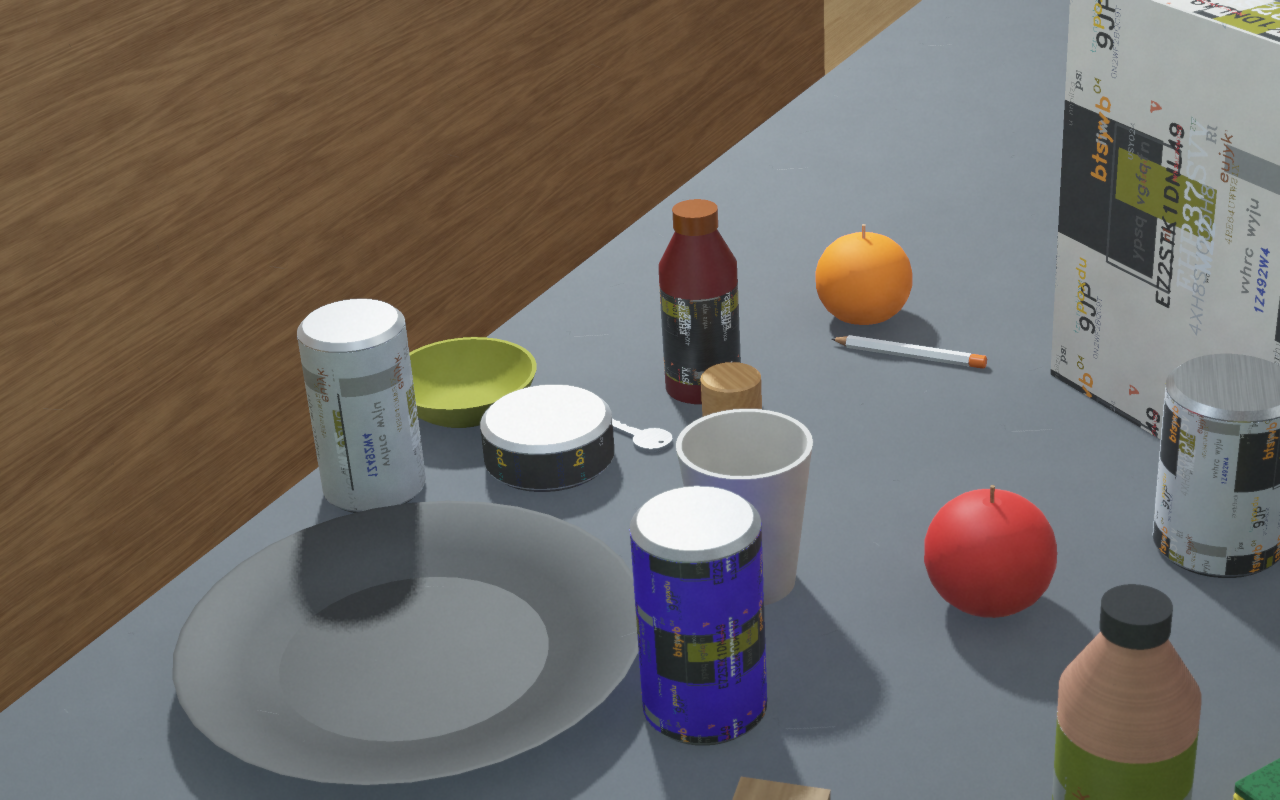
Prompt: Which has more distance from the camera: the point at (x=549, y=142) or the point at (x=1184, y=401)?
Response: The point at (x=549, y=142).

Prompt: At what distance from the camera does the cup located at (x=769, y=493) appear? A rough figure will do.
Response: 106cm.

Prompt: Quick one: depth of the can located at (x=362, y=404)? A rough figure will do.
Response: 117cm.

Prompt: Tell me the distance from the viewpoint to the key located at (x=646, y=437). A rough figure will do.
Response: 127cm.

Prompt: What's the range from the camera to the pencil located at (x=913, y=351)? A rough figure will do.
Response: 135cm.

Prompt: What's the z-distance of the point at (x=675, y=467) from the camera? A rough figure will do.
Response: 124cm.

Prompt: I need the actual distance from the cup located at (x=769, y=493) to the can located at (x=362, y=404), not the on-screen one. A rough figure will do.
Response: 27cm.

Prompt: How far off is the key located at (x=646, y=437) from the point at (x=675, y=467)? A rough figure will do.
Response: 4cm.

